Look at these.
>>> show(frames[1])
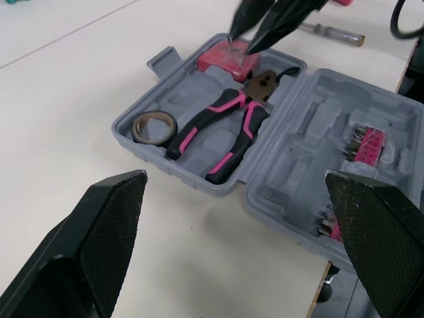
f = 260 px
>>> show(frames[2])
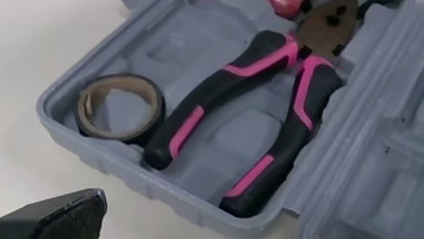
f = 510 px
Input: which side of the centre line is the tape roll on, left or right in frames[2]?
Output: Left
